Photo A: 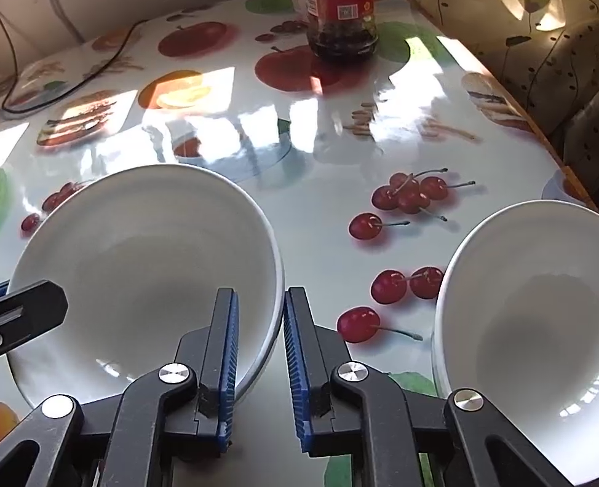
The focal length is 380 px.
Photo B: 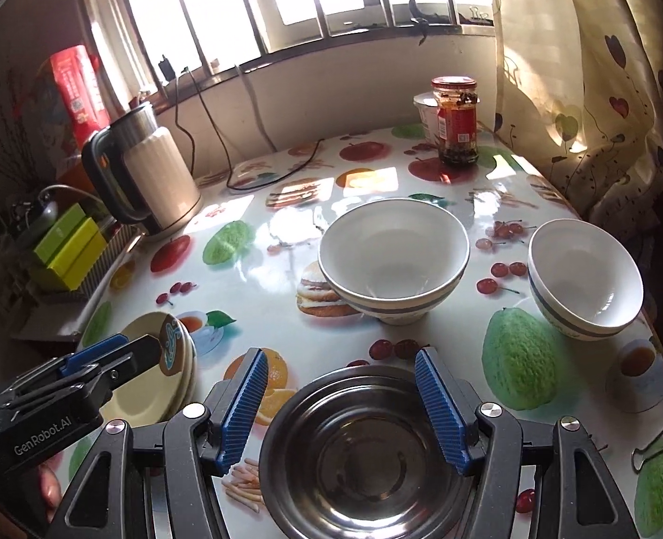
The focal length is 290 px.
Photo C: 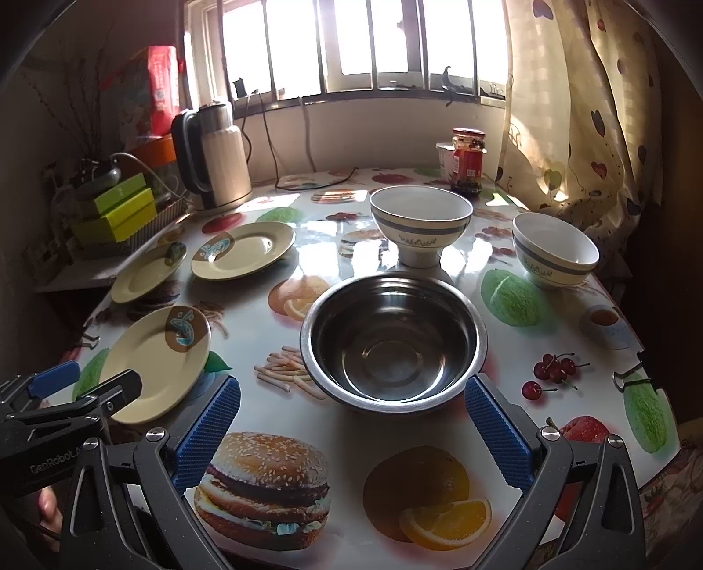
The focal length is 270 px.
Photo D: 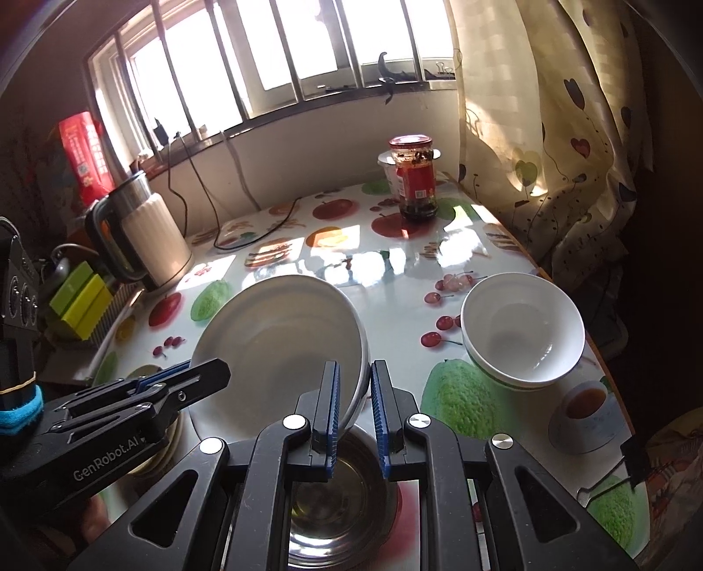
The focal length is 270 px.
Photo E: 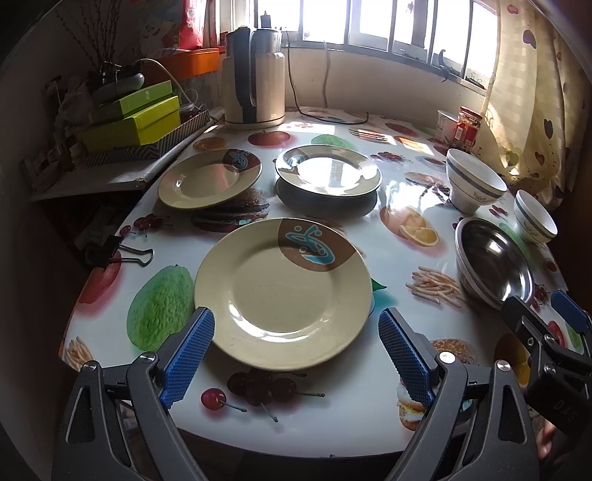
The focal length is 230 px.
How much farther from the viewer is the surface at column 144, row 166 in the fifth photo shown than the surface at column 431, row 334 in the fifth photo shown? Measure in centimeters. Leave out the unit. 19.4
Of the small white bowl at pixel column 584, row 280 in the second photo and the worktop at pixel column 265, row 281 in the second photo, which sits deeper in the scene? worktop
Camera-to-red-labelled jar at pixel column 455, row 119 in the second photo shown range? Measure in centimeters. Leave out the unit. 33.6
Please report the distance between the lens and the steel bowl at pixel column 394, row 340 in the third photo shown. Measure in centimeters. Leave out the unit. 21.8
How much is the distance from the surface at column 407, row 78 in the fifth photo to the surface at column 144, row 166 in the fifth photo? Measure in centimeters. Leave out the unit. 76.9
